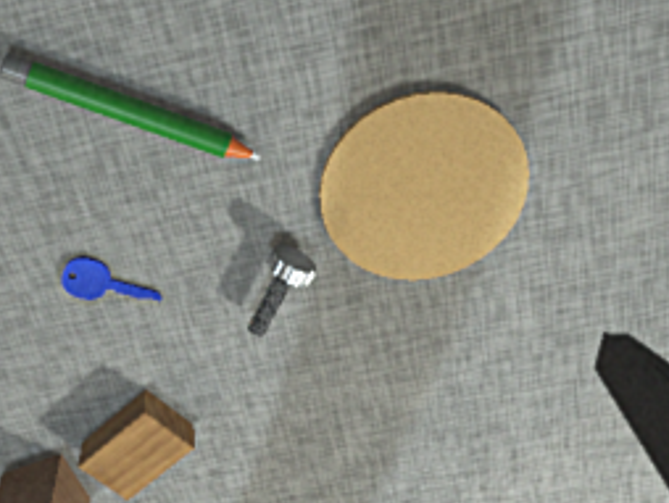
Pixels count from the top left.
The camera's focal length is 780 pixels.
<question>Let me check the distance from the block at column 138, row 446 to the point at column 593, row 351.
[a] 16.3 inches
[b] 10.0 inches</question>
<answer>[b] 10.0 inches</answer>
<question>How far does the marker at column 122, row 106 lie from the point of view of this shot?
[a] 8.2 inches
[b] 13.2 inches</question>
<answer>[b] 13.2 inches</answer>
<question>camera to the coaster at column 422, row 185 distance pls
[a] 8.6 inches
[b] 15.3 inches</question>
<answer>[b] 15.3 inches</answer>
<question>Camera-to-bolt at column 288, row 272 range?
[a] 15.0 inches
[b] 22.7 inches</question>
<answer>[a] 15.0 inches</answer>
